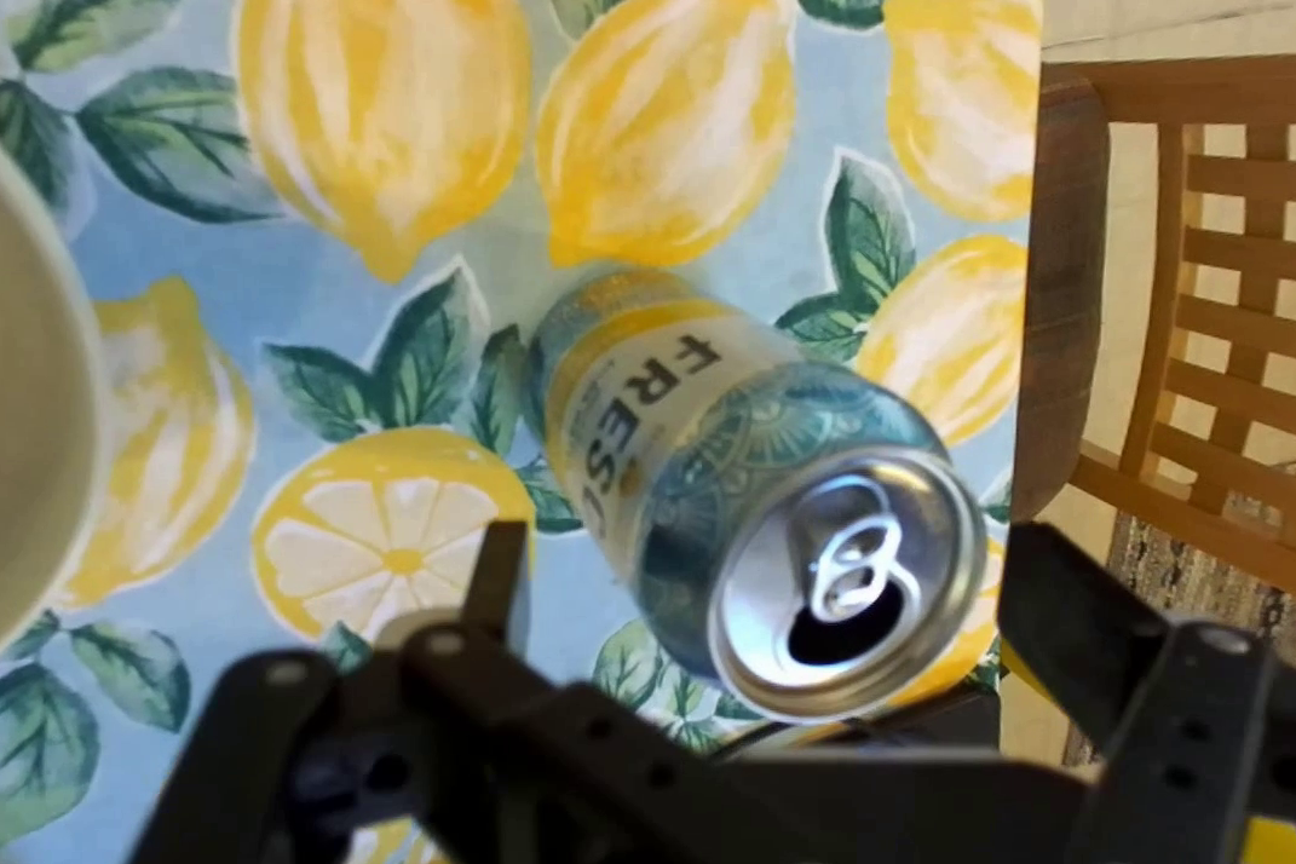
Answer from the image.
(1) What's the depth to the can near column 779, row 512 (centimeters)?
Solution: around 14.4 centimeters
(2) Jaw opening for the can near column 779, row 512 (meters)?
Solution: around 0.058 meters
